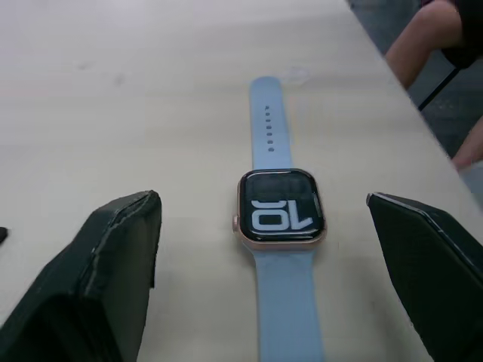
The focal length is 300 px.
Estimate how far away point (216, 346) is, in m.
0.094
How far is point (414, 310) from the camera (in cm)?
7.5
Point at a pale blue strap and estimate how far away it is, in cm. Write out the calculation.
Pixel: (270, 137)
Edges: (251, 123), (286, 122)
Span in the image = √((286 − 251)² + (123 − 122)²) = 35 px
True span ≈ 2.1 cm
Depth = focal length × true span ÷ span in the image = 300 × 2.1 ÷ 35 = 18.0 cm
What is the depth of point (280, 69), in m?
0.227
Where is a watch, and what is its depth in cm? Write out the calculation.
Pixel: (279, 222)
Edges: (234, 219), (324, 219)
Span in the image = 324 − 234 = 90 px
True span ≈ 3.6 cm
Depth = focal length × true span ÷ span in the image = 300 × 3.6 ÷ 90 = 12.0 cm
